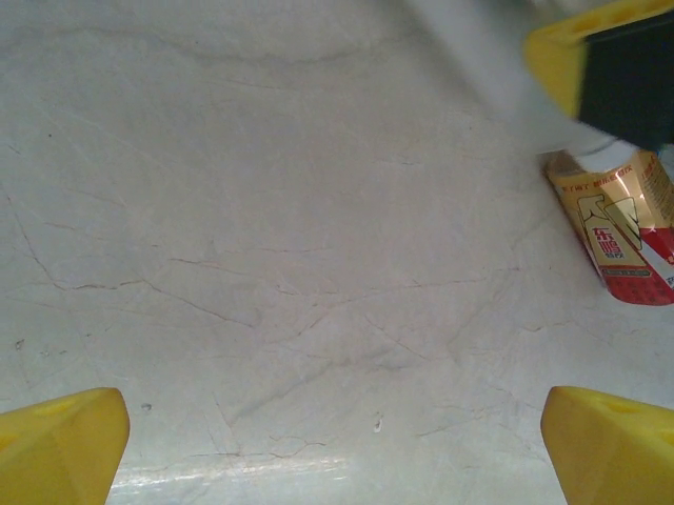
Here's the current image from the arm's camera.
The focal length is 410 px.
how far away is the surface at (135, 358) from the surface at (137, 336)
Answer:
10 millimeters.
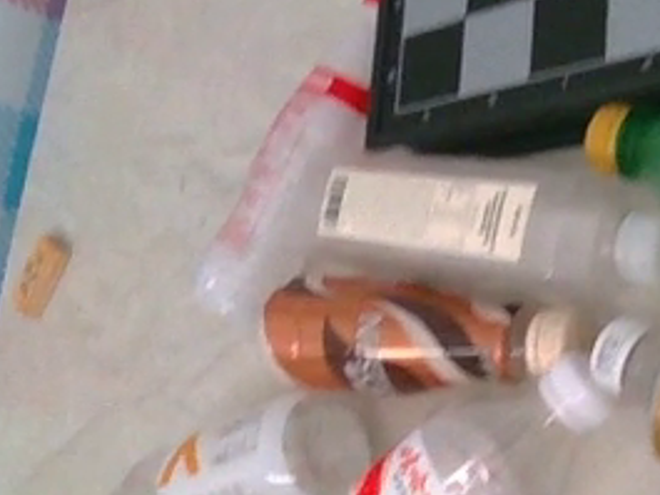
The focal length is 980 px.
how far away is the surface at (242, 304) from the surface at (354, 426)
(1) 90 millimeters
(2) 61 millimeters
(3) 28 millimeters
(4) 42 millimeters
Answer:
(1) 90 millimeters
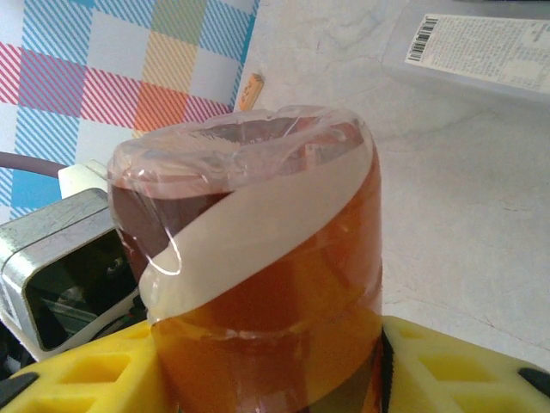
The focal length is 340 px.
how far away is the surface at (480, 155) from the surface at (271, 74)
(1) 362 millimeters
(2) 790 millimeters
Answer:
(1) 362 millimeters
